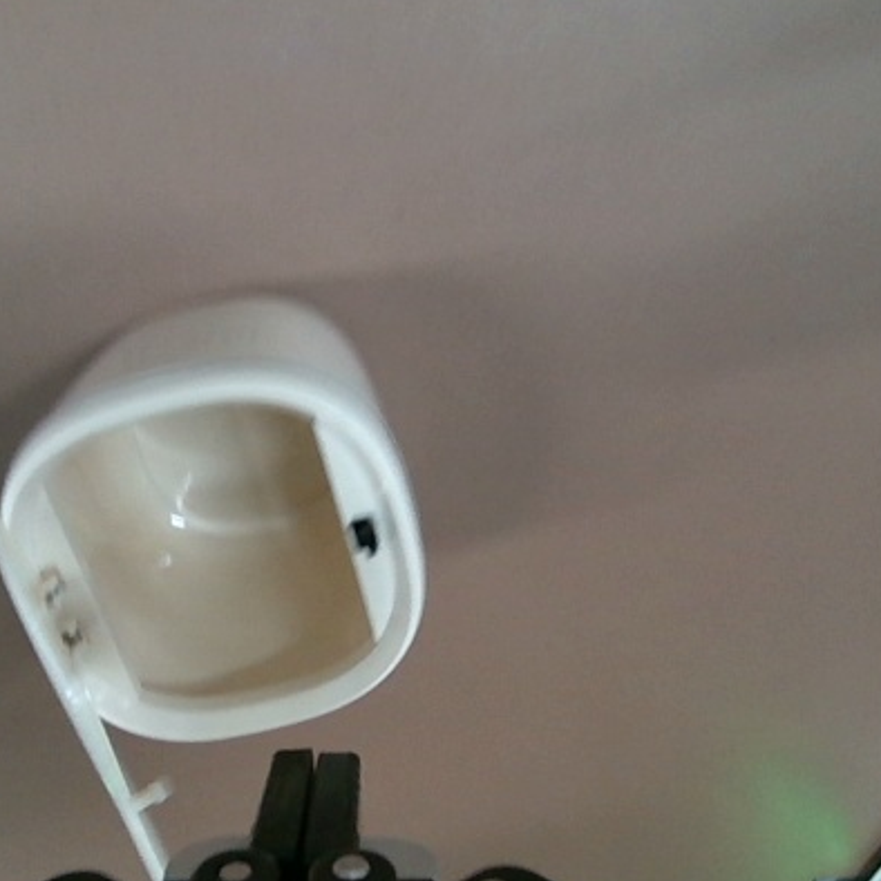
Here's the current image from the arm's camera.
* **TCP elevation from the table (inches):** 10.1
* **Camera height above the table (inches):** 14.7
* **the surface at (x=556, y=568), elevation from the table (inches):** 0.0
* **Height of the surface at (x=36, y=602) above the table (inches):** 5.3
